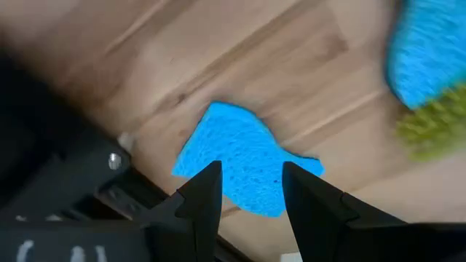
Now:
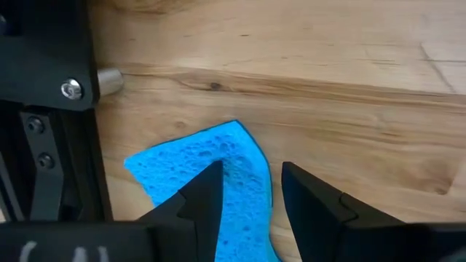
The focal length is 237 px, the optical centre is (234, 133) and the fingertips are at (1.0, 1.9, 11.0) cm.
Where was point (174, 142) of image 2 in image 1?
[188, 141]
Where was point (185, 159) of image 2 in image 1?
[203, 145]
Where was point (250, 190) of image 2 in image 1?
[250, 132]
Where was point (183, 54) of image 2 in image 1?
[151, 95]
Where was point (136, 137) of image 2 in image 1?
[165, 158]
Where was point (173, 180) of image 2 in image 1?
[206, 160]
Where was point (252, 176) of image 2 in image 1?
[245, 124]
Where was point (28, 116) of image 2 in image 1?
[103, 193]
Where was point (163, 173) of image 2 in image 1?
[197, 161]
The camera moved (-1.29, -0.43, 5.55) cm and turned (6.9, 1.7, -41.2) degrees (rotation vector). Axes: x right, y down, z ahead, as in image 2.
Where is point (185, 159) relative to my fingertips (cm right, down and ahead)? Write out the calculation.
Match in image 1: (203, 145)
Lens distortion: small
Without the rotation = (203, 145) rotated by (-6.9, -1.7, 41.2) degrees = (186, 145)
Parallax in y = 145 - 159 = -14 px
Pixels from centre = 145 - 133 = 12 px
Depth = (focal length * move down - pixels from centre * move ahead) / parallax = (237 * (-0.43) - 12 * 5.55) / (-14) = (-101.91 - 66.6) / (-14) = -168.51 / (-14) = 12.0 cm
Right of the camera = (x - centre x) * depth / focal length = (185 - 234) * 12.0 / 237 = -2.5 cm
Down from the camera = (y - centre y) * depth / focal length = (159 - 133) * 12.0 / 237 = 1.3 cm
Offset = (right, down, depth) - fingertips = (-2.5, 1.3, 12.0) - (1.0, 1.9, 11.0) = (-3.5, -0.6, 1.0) cm
If I closed now, would that point be between the fingertips? maybe
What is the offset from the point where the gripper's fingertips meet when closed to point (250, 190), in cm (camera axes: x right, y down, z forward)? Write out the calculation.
Match in image 1: (250, 132)
Lens distortion: small
Without the rotation = (250, 132) rotated by (-6.9, -1.7, 41.2) degrees = (230, 167)
Parallax in y = 167 - 190 = -23 px
Pixels from centre = 167 - 133 = 34 px
Depth = (focal length * move down - pixels from centre * move ahead) / parallax = (237 * (-0.43) - 34 * 5.55) / (-23) = (-101.91 - 188.7) / (-23) = -290.61 / (-23) = 12.6 cm
Right of the camera = (x - centre x) * depth / focal length = (250 - 234) * 12.6 / 237 = 0.9 cm
Down from the camera = (y - centre y) * depth / focal length = (190 - 133) * 12.6 / 237 = 3.0 cm
Offset = (right, down, depth) - fingertips = (0.9, 3.0, 12.6) - (1.0, 1.9, 11.0) = (-0.1, 1.1, 1.6) cm
If I closed now, would that point be between the fingertips? maybe
